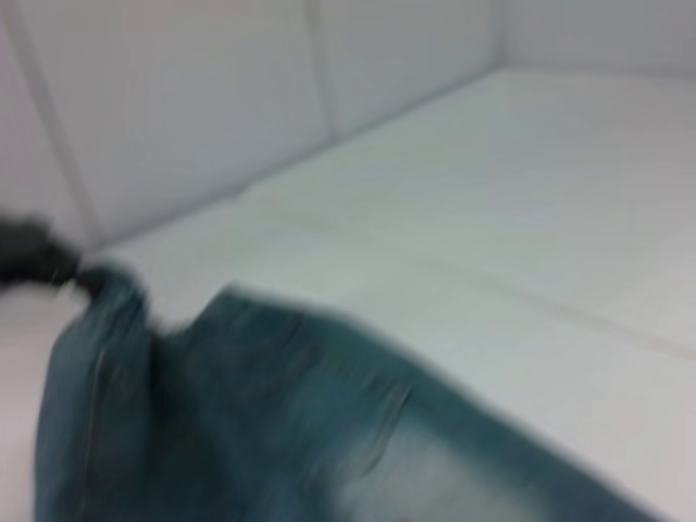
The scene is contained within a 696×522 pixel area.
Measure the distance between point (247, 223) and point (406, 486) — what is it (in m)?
0.50

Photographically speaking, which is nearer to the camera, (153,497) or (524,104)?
(153,497)

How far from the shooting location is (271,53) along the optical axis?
0.92 meters

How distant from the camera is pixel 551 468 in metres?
0.38

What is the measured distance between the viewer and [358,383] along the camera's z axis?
48.6 centimetres

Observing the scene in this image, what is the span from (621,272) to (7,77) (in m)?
0.67

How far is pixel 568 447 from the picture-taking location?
1.323 ft

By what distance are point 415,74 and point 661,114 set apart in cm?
38.6

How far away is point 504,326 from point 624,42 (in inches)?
26.90

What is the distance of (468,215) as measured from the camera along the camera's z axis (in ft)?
2.36

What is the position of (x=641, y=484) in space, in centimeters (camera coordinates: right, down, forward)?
(15.9, 12.3, 36.9)

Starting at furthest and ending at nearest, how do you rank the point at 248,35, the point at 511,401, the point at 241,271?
1. the point at 248,35
2. the point at 241,271
3. the point at 511,401

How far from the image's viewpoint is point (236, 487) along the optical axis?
0.42 meters

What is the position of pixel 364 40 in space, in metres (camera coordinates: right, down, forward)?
(0.016, -0.336, 1.000)

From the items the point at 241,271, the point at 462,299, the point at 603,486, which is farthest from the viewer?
the point at 241,271

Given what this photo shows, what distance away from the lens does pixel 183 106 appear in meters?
0.87

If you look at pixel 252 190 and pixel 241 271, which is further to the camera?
pixel 252 190

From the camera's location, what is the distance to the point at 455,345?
0.52 metres

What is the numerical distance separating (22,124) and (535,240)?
58.6 centimetres

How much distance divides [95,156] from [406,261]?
42.8cm

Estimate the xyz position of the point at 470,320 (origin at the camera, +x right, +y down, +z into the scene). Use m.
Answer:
(0.096, 0.048, 0.545)

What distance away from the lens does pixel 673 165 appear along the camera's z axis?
72.6 centimetres

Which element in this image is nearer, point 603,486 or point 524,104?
point 603,486
